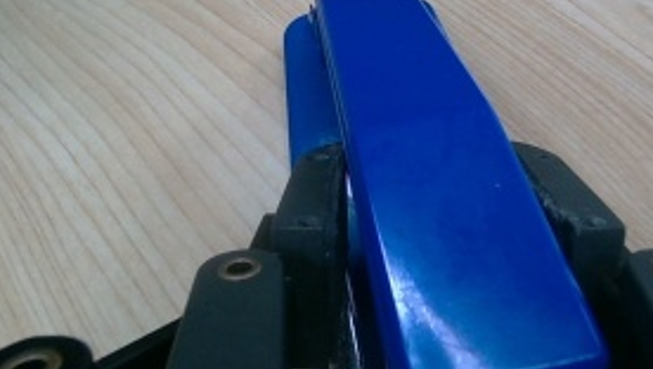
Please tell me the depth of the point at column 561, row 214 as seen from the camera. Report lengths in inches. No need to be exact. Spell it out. Three inches
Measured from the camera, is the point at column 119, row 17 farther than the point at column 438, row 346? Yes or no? Yes
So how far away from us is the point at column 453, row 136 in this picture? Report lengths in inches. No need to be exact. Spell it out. Three inches
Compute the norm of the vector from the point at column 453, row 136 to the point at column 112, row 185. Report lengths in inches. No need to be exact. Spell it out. Four inches
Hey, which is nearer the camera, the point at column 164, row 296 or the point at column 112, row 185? The point at column 164, row 296
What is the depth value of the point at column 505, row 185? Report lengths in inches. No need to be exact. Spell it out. Three inches
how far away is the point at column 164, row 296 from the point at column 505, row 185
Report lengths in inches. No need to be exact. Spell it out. Four inches
